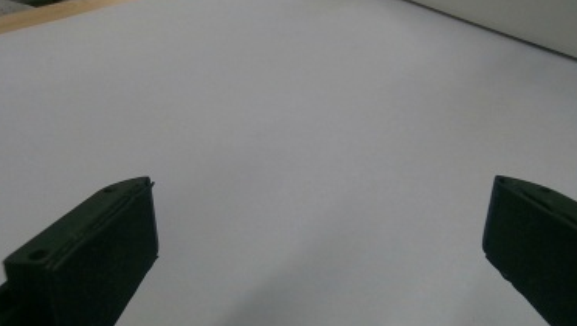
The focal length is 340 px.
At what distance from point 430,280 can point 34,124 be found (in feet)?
0.825

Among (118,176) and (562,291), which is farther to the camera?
(118,176)

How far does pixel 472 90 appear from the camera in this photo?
27.1 centimetres

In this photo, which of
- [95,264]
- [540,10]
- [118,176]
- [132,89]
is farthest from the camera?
[540,10]

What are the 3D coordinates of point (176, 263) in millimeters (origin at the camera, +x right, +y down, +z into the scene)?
(-53, 47, 156)

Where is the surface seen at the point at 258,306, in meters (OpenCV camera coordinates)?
(-0.013, 0.062, 0.144)

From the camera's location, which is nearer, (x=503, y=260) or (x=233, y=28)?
(x=503, y=260)

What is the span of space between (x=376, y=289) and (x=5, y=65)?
0.313 metres

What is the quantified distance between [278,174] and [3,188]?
150mm

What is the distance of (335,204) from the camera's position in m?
0.185

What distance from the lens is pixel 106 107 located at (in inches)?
9.12

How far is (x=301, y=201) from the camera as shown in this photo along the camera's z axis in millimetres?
185

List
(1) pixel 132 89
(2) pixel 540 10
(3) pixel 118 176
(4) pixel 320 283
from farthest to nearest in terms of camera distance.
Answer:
1. (2) pixel 540 10
2. (1) pixel 132 89
3. (3) pixel 118 176
4. (4) pixel 320 283

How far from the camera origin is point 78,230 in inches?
2.46

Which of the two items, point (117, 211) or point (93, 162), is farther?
point (93, 162)

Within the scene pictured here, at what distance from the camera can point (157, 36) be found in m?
0.305

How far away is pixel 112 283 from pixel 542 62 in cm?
37.7

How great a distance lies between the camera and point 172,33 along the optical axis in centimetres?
31.1

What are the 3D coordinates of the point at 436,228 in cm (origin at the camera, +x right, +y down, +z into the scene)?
(7.8, 3.5, 17.7)

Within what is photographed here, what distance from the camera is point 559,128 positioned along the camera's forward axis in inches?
9.59

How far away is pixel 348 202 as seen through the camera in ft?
0.610

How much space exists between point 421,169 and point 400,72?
113mm
